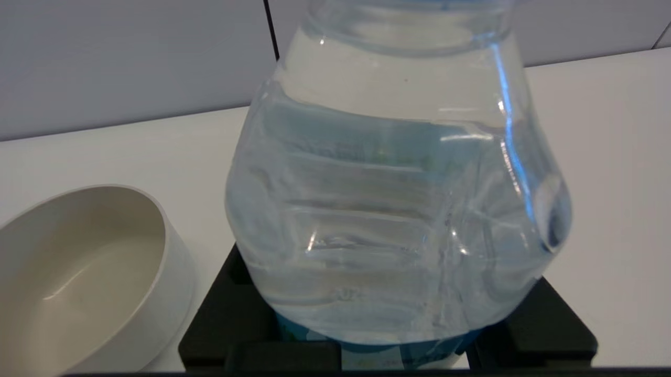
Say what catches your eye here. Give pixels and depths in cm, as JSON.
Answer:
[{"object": "beige round bowl", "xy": [83, 278], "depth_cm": 23.5}]

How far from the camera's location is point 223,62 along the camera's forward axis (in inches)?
12.74

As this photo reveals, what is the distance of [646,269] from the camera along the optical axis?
0.225 m

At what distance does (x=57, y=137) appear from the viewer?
1.152ft

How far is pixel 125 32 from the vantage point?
0.290 metres

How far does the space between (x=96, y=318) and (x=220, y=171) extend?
0.470ft

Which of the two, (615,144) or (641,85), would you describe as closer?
(615,144)

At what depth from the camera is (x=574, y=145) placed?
30.4cm

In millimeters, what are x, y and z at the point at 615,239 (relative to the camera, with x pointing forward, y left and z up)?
(241, -198, -33)

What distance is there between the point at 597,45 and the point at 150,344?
0.497 metres

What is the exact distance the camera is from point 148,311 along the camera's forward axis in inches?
6.73

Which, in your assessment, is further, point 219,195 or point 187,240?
point 219,195

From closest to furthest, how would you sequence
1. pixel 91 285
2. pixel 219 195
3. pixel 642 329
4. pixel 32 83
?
1. pixel 642 329
2. pixel 91 285
3. pixel 219 195
4. pixel 32 83

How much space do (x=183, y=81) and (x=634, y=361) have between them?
0.409 metres

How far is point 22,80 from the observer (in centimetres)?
31.1

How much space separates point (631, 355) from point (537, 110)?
0.755 ft

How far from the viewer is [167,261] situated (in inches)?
7.06

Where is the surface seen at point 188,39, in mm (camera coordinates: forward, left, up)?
(302, 137, 139)
